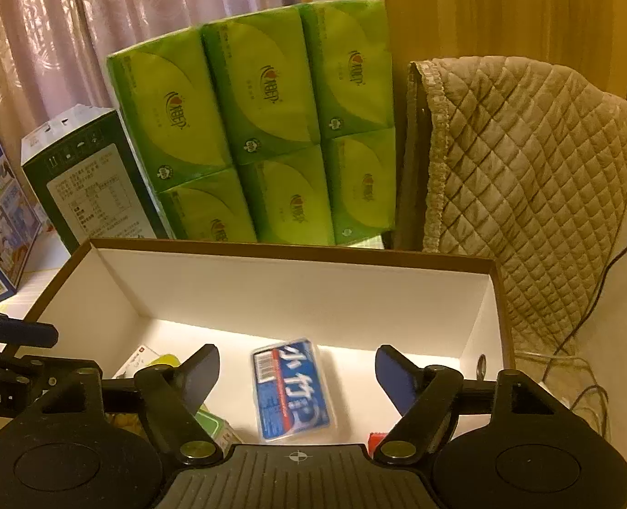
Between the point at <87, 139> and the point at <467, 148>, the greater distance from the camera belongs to the point at <467, 148>.
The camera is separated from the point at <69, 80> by one thousand twenty-five millimetres.
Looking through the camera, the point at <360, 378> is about two hundred seventy-one millimetres away.
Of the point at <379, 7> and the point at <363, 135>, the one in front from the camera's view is the point at <379, 7>.
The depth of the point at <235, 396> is two hundred seventy-one millimetres.
